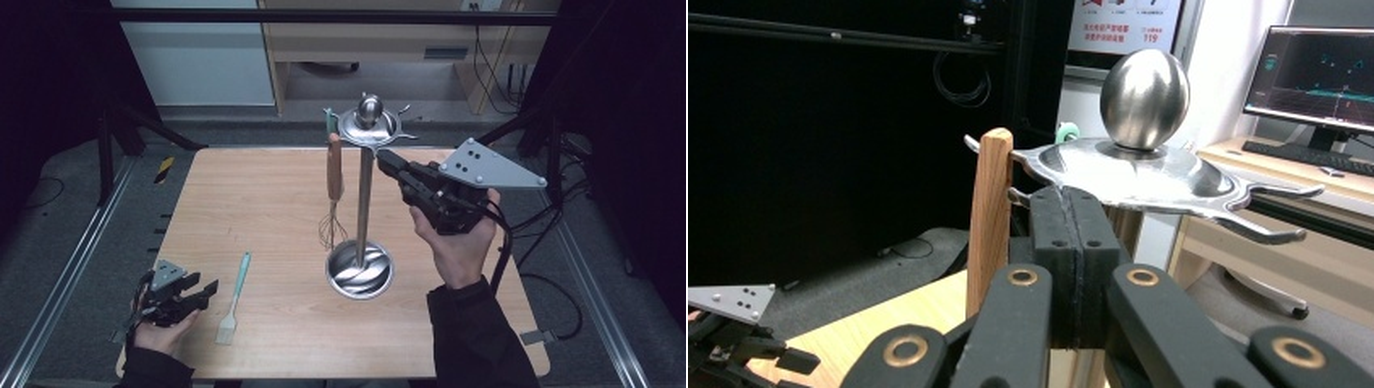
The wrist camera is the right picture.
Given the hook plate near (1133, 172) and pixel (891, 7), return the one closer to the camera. The hook plate near (1133, 172).
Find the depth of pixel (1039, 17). 1.48 meters.
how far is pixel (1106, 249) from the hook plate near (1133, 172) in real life 0.04 meters.
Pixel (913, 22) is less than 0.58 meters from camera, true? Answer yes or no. No.
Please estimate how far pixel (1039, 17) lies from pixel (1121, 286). 1.59 meters.
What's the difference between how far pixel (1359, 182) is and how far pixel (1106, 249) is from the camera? 1.08 meters.
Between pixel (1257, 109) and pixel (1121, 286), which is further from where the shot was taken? Pixel (1257, 109).
